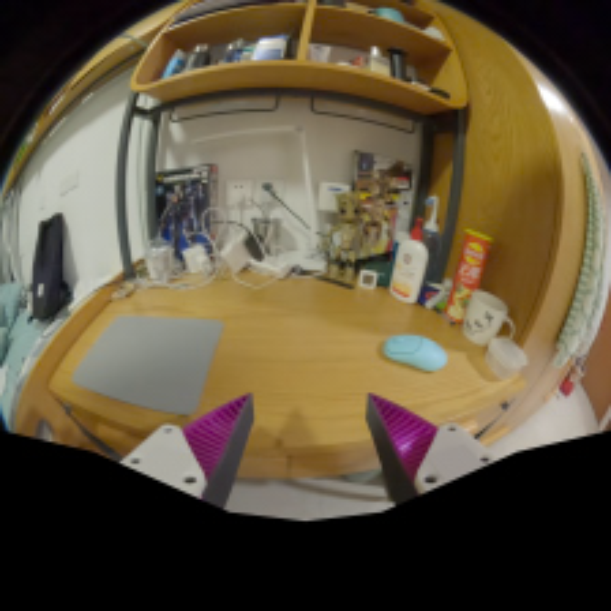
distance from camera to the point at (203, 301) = 49 centimetres
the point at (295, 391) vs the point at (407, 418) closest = The point at (407, 418)
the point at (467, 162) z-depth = 43 centimetres
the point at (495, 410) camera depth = 29 centimetres
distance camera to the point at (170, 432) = 9 centimetres
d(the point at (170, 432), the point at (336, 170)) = 75 centimetres
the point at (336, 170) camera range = 65 centimetres
